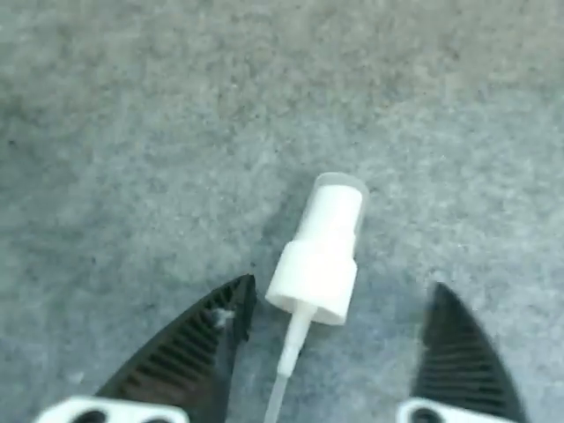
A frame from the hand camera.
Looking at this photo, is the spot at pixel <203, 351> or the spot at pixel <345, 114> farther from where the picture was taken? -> spot at pixel <345, 114>
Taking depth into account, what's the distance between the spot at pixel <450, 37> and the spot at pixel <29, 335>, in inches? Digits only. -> 6.8
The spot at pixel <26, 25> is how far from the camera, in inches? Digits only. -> 5.4
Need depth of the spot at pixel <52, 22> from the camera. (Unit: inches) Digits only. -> 5.5
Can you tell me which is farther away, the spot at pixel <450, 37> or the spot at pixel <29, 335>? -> spot at pixel <450, 37>
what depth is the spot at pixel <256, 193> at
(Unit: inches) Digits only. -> 5.0
